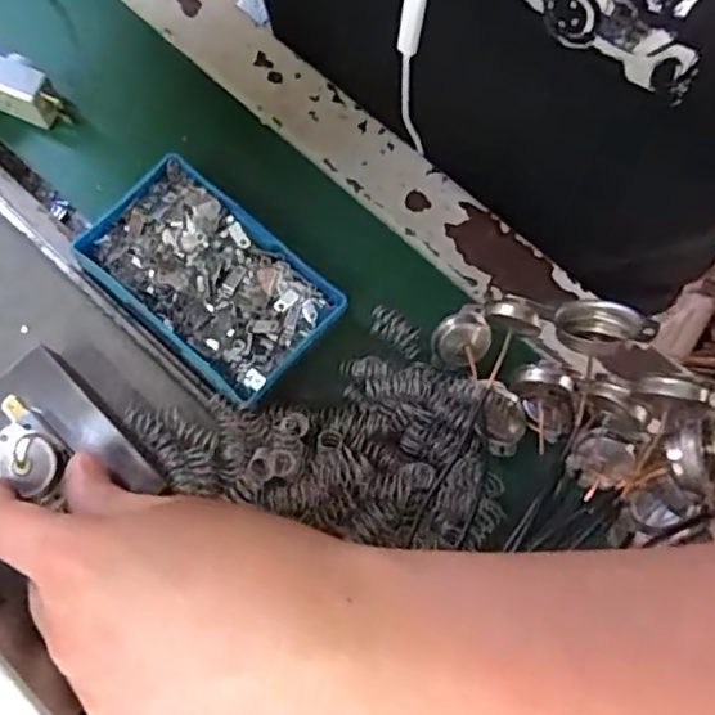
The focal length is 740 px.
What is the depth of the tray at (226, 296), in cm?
35.5
